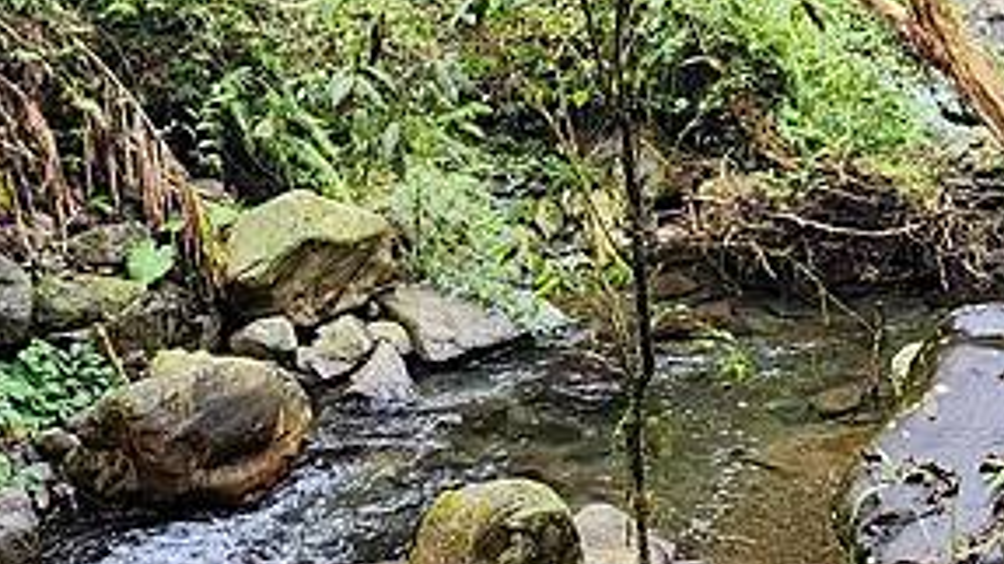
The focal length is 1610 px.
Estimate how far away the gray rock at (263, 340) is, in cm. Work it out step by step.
Edge pixels: (228, 340), (299, 340)
Real size ~ 32.9 cm
Size in the image = 299 - 228 = 71 px
Distance from the camera = focal length * real size / size in the image = 1610 * 32.9 / 71 = 746.0 cm
